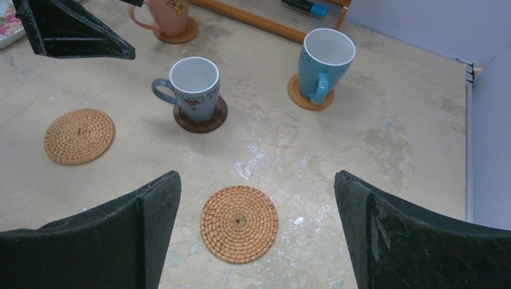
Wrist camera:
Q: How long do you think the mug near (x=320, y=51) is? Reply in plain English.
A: I'd say 116mm.
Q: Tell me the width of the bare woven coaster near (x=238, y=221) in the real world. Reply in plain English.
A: I'd estimate 106mm.
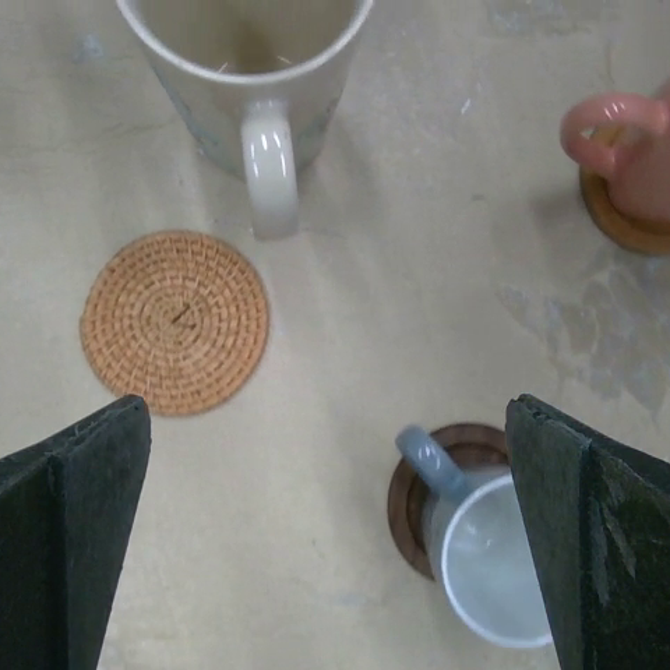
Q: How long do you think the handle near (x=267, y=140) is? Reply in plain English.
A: I'd say 48mm.
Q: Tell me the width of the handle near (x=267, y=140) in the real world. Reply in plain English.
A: I'd estimate 18mm.
